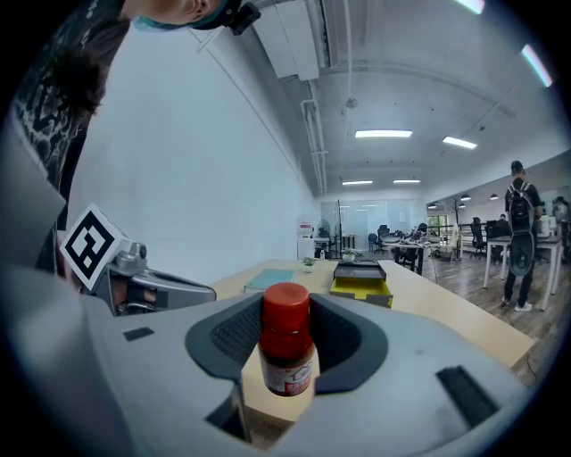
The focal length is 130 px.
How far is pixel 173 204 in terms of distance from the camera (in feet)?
1.499

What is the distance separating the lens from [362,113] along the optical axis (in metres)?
2.401

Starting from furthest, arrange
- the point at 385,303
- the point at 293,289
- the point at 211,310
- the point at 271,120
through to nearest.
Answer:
1. the point at 271,120
2. the point at 385,303
3. the point at 293,289
4. the point at 211,310

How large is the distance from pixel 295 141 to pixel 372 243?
4846mm

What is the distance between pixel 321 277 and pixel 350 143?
4.568 meters

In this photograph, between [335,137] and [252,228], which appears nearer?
[252,228]

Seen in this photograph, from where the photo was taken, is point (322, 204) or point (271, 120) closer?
point (271, 120)

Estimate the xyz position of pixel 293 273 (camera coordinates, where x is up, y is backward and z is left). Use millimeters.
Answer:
(-250, -668, -44)

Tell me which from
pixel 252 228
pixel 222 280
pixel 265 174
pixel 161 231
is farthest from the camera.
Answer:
pixel 265 174

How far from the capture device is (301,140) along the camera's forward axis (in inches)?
133.89

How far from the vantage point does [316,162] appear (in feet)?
11.039

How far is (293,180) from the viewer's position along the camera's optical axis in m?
2.576

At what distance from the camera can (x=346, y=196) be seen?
17.816ft

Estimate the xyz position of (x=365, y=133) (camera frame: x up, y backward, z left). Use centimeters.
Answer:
(180.2, -211.3, -157.2)

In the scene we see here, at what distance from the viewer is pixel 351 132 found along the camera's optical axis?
315.4cm

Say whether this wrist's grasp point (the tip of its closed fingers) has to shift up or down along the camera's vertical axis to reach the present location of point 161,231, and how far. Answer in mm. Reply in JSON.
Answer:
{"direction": "up", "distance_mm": 28}

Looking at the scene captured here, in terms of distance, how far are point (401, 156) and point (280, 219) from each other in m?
5.624

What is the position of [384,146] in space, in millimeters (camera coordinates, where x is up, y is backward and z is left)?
(2631, -3531, -3346)

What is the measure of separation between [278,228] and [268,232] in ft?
0.958

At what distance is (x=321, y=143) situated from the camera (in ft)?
8.346

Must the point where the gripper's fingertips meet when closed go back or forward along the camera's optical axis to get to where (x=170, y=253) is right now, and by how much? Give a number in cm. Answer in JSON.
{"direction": "forward", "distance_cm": 32.6}

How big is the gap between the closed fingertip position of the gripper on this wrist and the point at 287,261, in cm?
104.8

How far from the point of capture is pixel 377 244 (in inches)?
191.11

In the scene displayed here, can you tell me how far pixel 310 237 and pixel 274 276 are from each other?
2188mm

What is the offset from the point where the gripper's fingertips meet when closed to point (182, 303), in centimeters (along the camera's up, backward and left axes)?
(-3.4, -0.7, 10.6)

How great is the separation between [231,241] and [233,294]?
392mm

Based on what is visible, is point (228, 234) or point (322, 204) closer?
point (228, 234)
